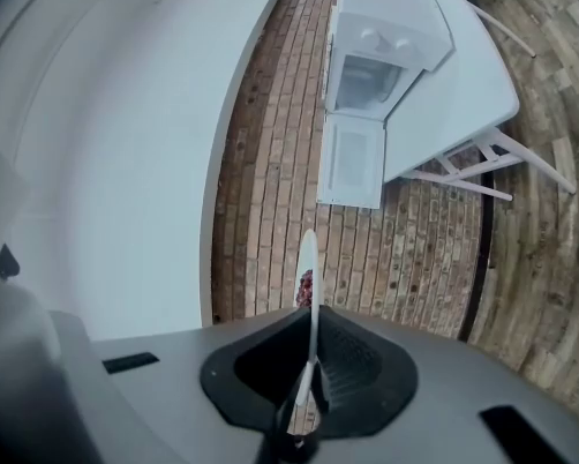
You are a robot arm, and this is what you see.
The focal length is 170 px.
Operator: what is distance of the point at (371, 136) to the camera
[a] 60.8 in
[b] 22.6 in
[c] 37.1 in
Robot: b
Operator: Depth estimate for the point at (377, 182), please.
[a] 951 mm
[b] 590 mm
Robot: b
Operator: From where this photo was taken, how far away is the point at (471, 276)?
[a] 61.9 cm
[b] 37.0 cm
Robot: a
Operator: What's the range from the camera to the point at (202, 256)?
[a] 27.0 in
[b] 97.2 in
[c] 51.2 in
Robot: a
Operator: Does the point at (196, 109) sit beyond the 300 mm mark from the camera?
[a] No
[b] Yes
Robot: b
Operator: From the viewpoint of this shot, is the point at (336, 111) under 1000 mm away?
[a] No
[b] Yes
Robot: b
